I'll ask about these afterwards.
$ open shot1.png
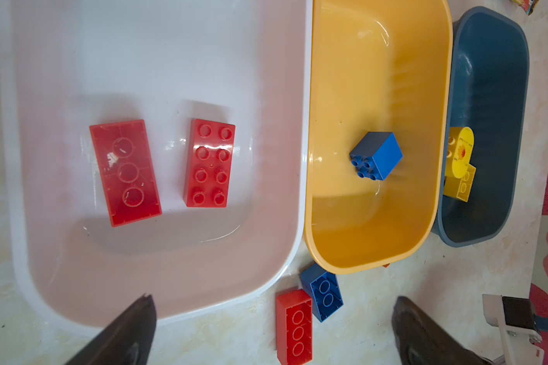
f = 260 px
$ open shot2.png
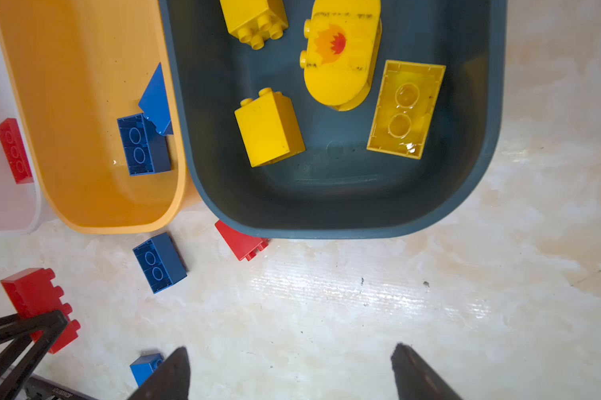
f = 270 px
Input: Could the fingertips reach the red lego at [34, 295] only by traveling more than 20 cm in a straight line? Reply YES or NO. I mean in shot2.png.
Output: YES
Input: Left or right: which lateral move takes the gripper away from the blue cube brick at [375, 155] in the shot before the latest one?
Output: left
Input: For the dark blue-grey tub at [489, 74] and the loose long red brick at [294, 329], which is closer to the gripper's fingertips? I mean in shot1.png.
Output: the loose long red brick
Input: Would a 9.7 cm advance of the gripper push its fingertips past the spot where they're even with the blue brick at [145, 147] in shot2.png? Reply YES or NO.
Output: NO
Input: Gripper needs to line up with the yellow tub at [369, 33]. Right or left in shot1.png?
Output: right
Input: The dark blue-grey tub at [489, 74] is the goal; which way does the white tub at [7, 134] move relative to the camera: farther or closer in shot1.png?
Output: farther
